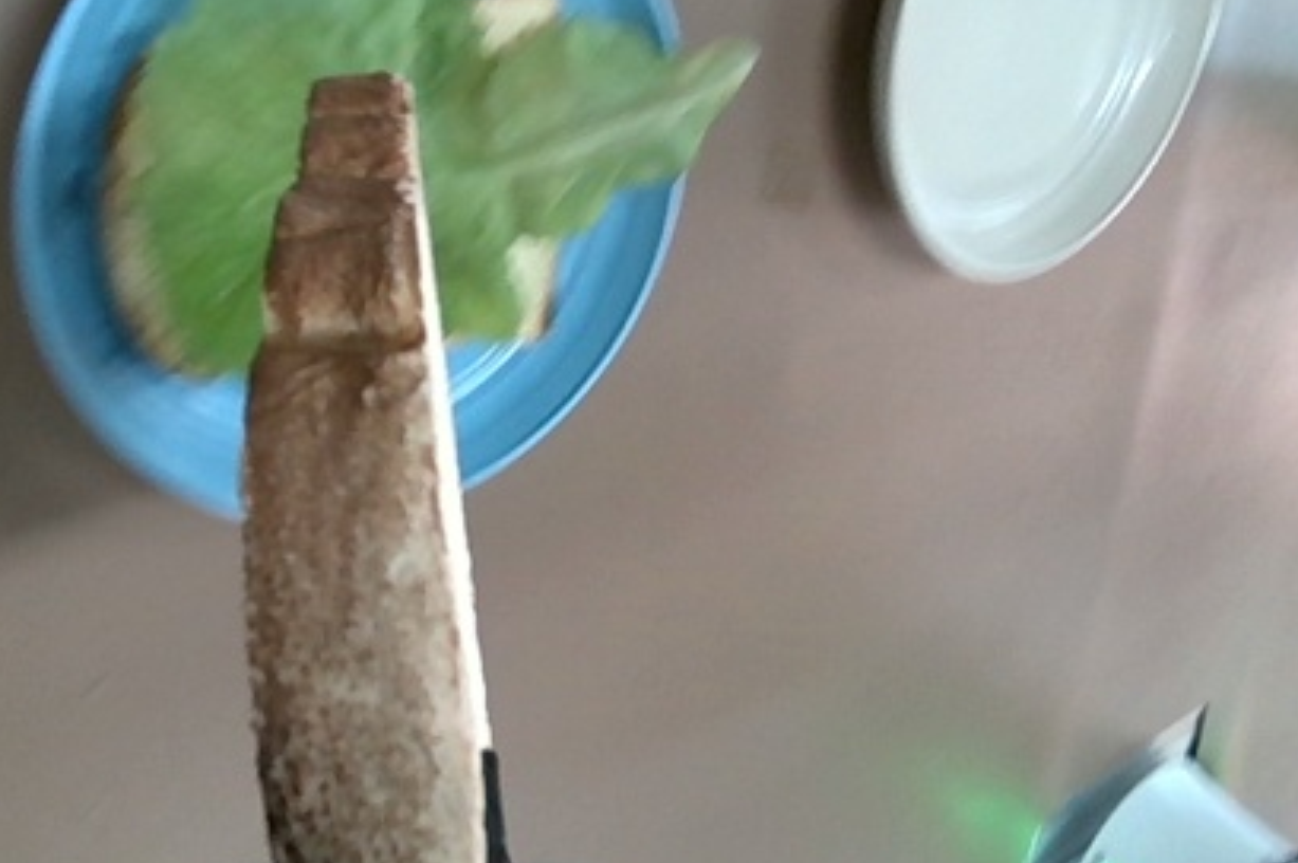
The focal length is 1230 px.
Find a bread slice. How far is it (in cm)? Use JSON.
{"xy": [363, 626], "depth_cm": 10.2}
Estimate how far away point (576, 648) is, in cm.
48.5
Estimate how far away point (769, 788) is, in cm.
59.7
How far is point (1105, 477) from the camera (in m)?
0.68
